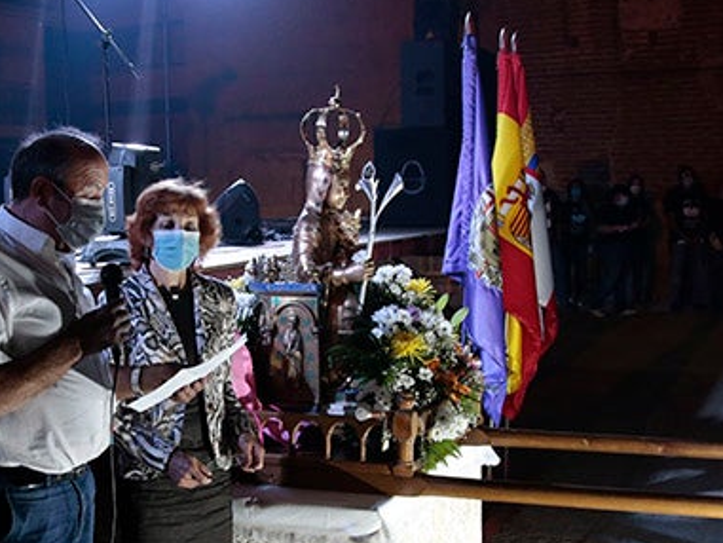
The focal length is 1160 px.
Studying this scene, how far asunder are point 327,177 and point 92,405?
7.38 ft

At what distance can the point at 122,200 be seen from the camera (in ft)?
31.4

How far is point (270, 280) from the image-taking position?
16.8 feet

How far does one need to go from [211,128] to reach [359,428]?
70.1ft

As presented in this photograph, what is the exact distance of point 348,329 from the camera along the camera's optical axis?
495 centimetres

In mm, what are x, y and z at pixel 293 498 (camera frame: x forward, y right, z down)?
(4332, -260, 858)

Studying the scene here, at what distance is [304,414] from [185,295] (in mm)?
1206

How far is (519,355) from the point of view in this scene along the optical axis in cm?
677

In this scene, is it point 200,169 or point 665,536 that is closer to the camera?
point 665,536

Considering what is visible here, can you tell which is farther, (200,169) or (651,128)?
(200,169)

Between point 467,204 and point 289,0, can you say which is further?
point 289,0

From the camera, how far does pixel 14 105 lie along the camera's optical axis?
33373 mm

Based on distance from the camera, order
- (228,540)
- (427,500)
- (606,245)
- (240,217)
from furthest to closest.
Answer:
(606,245) > (240,217) > (427,500) > (228,540)

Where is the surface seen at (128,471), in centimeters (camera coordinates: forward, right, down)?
(363, -75, 64)

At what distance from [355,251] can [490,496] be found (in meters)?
1.48

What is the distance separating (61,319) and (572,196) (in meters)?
15.2

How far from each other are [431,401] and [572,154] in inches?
594

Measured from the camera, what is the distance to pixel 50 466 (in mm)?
3004

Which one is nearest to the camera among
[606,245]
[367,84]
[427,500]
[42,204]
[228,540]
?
[42,204]

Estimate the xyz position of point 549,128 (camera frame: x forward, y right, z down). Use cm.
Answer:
(1949, 301, -231)

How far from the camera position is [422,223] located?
16211mm

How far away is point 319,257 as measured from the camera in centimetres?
509

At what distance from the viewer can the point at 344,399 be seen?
481 cm
